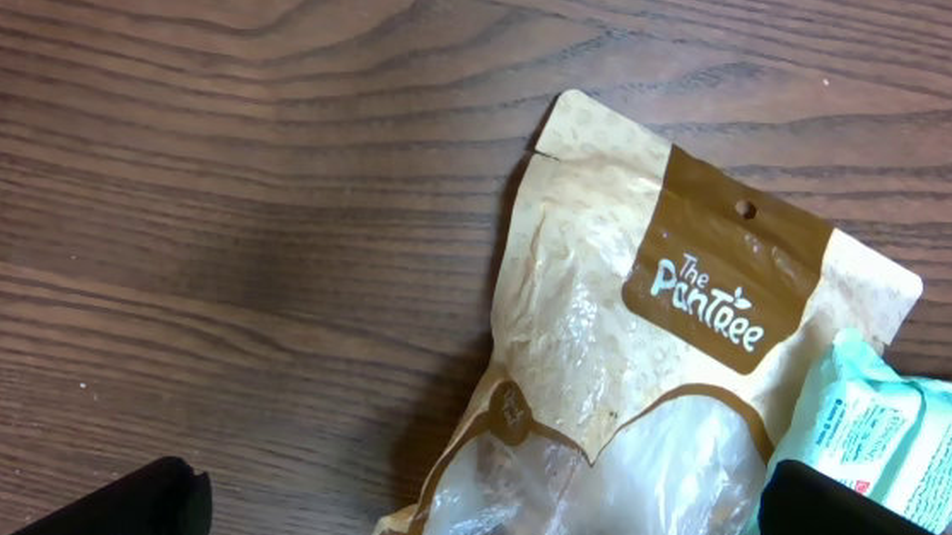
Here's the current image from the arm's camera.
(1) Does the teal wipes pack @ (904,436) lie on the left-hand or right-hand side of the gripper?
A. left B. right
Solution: B.
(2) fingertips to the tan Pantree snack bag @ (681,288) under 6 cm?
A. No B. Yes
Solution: A.
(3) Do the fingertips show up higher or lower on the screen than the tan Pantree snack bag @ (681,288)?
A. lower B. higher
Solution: A.
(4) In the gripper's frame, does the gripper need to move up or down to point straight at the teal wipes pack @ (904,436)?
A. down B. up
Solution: A.
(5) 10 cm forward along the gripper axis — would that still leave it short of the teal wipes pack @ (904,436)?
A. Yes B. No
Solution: B.
